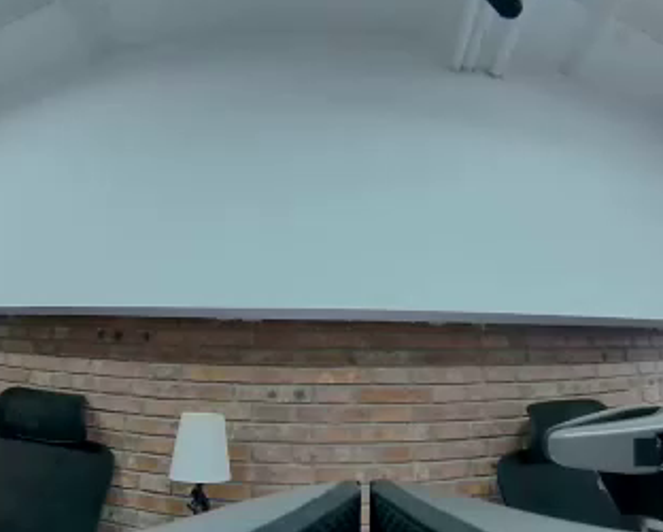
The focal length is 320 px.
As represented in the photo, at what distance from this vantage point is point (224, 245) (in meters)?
1.01

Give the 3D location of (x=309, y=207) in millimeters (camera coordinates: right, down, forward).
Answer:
(-74, -195, 1073)

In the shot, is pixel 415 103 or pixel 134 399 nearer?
pixel 134 399

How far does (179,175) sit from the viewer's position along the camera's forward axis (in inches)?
46.05

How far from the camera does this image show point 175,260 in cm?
99.0

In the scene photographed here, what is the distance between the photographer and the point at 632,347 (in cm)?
94.9

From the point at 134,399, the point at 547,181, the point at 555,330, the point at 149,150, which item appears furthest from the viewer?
the point at 149,150

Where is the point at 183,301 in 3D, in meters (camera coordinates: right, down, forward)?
(-0.444, 0.095, 0.922)

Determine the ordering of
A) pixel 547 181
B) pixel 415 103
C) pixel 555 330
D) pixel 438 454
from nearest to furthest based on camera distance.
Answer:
pixel 438 454
pixel 555 330
pixel 547 181
pixel 415 103

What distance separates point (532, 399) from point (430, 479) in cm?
44.5

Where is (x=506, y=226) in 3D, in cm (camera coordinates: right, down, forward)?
(60.7, -15.4, 103.0)

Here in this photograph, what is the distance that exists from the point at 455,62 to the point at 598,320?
4.781 ft

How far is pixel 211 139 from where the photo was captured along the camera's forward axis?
49.50 inches

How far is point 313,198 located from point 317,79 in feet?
2.44

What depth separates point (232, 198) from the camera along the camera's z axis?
3.613 feet

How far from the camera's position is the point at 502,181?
3.714 ft

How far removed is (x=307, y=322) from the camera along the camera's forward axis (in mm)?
1028

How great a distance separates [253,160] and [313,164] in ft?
0.73

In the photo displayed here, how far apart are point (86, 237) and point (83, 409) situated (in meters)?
0.61

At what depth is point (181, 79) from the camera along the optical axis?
150.7 cm

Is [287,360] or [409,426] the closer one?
[409,426]

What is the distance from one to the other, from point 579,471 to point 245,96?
1.90m
